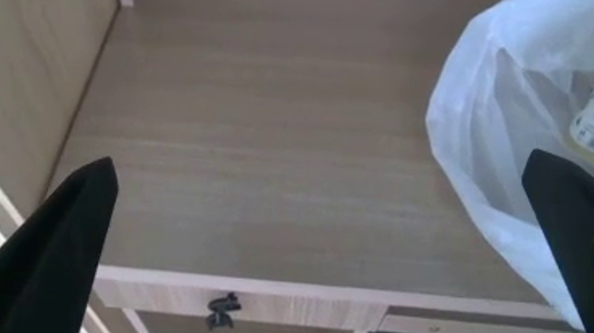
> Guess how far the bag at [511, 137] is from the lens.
0.517 m
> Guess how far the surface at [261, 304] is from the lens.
0.500 m
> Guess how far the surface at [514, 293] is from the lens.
0.427 m
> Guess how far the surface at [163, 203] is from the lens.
0.455 m
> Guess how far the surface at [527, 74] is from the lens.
0.562 m
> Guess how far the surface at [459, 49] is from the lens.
0.490 m
